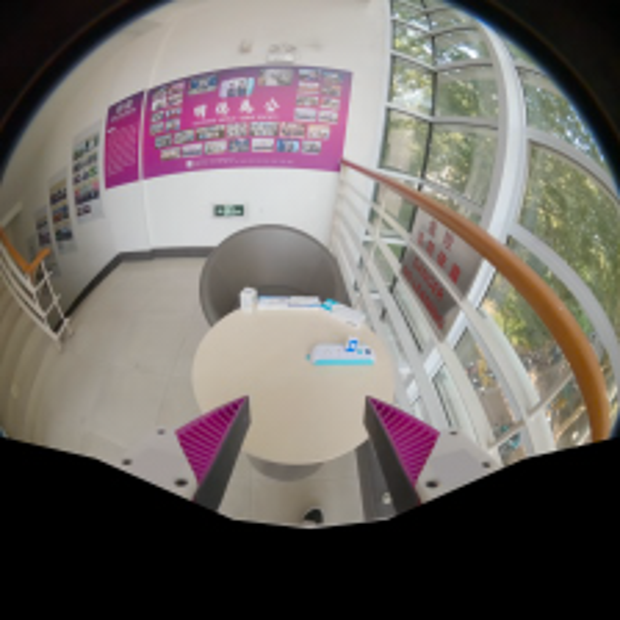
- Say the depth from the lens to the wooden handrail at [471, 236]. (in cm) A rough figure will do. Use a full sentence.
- In camera coordinates, the wooden handrail at [471, 236] has a depth of 49 cm.
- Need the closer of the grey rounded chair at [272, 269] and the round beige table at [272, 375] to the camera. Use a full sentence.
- When the grey rounded chair at [272, 269] and the round beige table at [272, 375] are compared by distance to the camera, the closer is the round beige table.
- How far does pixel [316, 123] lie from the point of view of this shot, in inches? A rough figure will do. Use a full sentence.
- Pixel [316, 123] sits 71 in from the camera.
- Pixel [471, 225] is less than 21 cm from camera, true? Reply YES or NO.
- NO
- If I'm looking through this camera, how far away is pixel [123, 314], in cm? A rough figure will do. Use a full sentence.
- Pixel [123, 314] is at a depth of 175 cm.
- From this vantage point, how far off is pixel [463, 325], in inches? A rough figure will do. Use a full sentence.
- Along the camera's viewing axis, pixel [463, 325] is 67 in out.
